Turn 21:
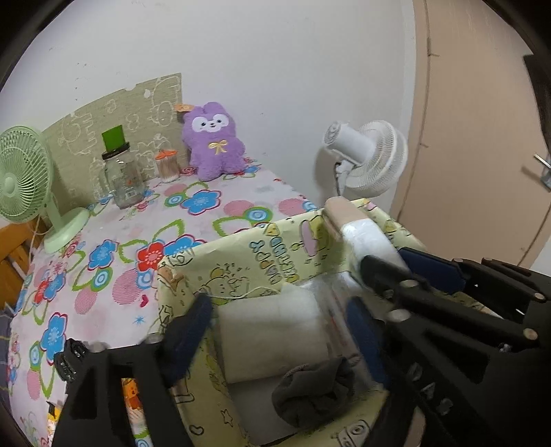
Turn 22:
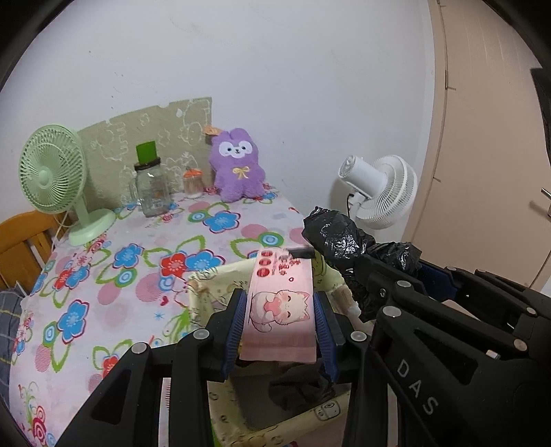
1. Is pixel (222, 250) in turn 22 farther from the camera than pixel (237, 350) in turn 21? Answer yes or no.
yes
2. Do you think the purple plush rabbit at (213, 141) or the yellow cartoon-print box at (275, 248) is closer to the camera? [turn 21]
the yellow cartoon-print box
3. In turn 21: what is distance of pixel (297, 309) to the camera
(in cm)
17.3 cm
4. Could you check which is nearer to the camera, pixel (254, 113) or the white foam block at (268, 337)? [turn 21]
the white foam block at (268, 337)
